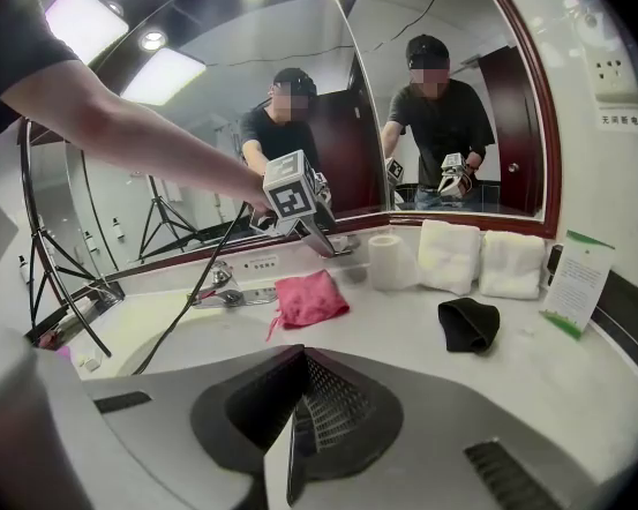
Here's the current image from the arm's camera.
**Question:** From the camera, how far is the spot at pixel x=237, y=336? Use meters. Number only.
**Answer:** 0.306

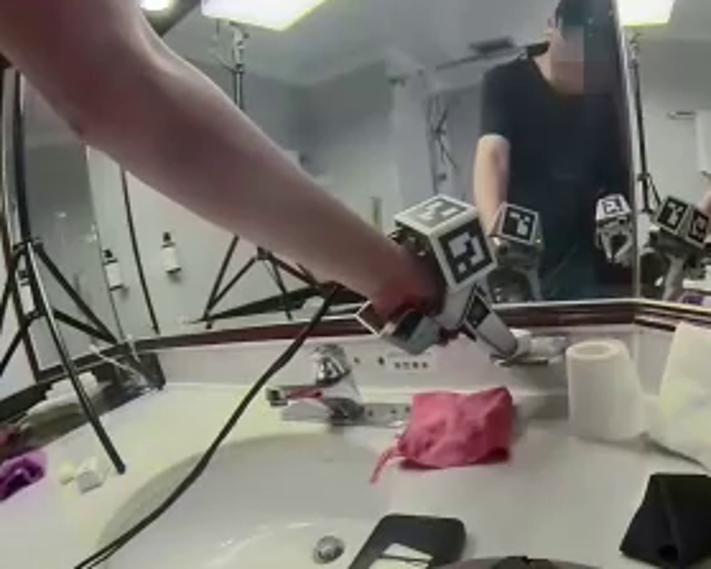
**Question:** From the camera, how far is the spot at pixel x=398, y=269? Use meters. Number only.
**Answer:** 0.389

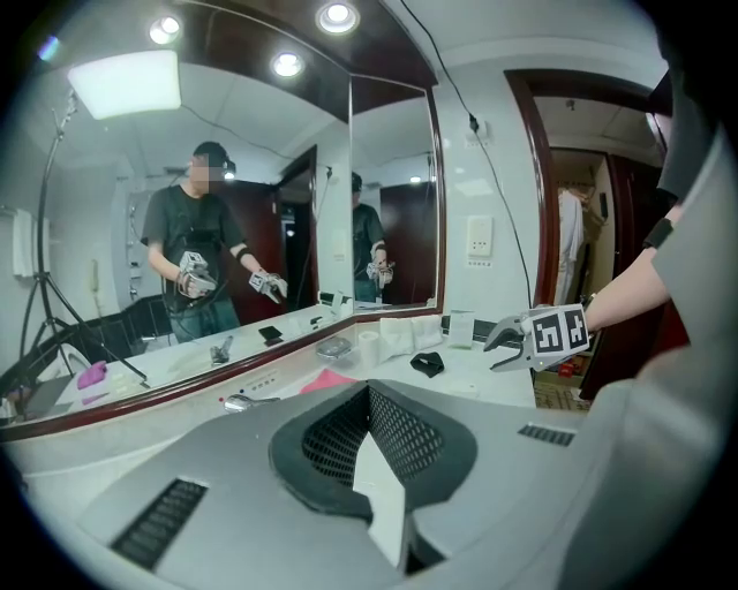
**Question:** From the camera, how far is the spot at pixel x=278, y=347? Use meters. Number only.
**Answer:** 0.410

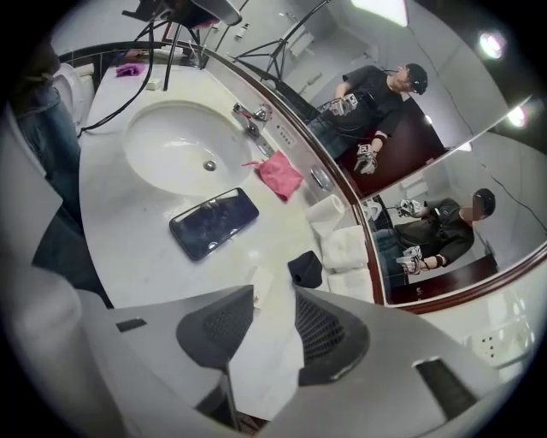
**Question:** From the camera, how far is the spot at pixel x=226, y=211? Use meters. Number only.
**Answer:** 0.239

